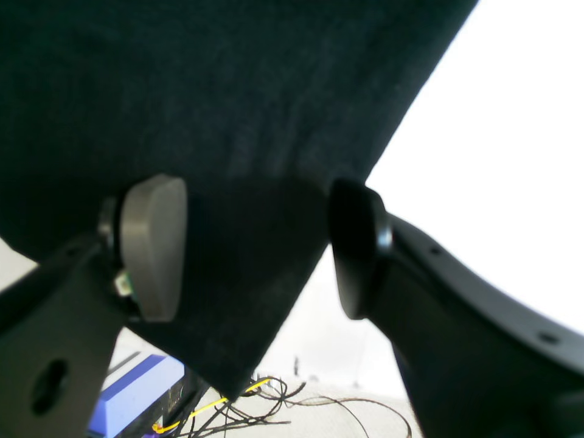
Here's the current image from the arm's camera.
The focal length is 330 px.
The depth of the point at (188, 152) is 133 mm.
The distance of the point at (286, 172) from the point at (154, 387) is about 302 mm.
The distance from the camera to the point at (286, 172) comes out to 128 mm.
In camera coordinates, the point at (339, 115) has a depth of 125 mm.
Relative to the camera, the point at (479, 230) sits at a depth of 123 mm.
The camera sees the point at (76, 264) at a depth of 71 mm.
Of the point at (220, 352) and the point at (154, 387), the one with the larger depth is the point at (154, 387).
